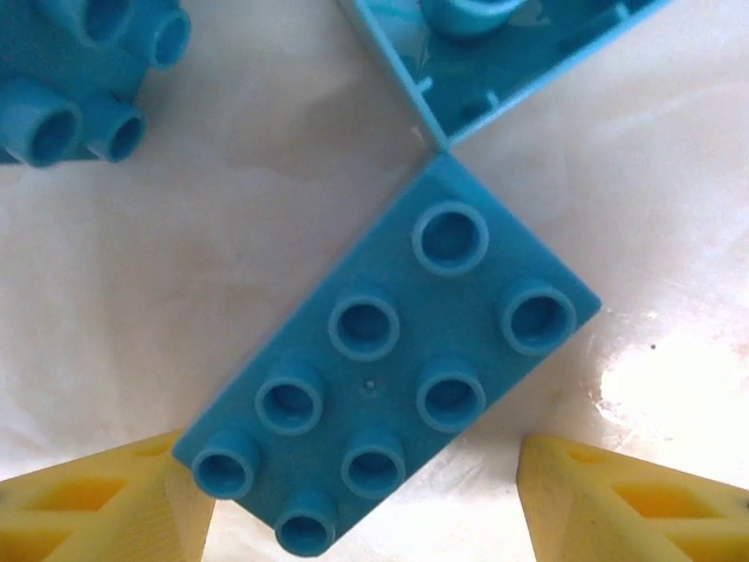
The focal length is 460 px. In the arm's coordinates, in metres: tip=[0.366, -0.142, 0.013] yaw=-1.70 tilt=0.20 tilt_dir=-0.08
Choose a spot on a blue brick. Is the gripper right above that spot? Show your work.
Blue brick: at (398, 375)
Where the gripper would land: (370, 453)
Offset right in the image ~ 0.004 m
Offset up in the image ~ 0.027 m
Image right, in the arm's axes = (cos(yaw), sin(yaw)) = (cos(-1.70), sin(-1.70)) = (-0.129, -0.992)
Image up, in the arm's axes = (-sin(yaw), cos(yaw)) = (0.992, -0.129)
Move = offset right * image right + offset up * image up = 0.004 * (-0.129, -0.992) + 0.027 * (0.992, -0.129) = (0.026, -0.007) m
Target = tip + move = (0.366, -0.142) + (0.026, -0.007) = (0.392, -0.149) m
Distance to move = sqrt(0.026**2 + (-0.007)**2) = 0.027 m
Lined up (within 0.02 m)? 0.027 >= 0.02, so no
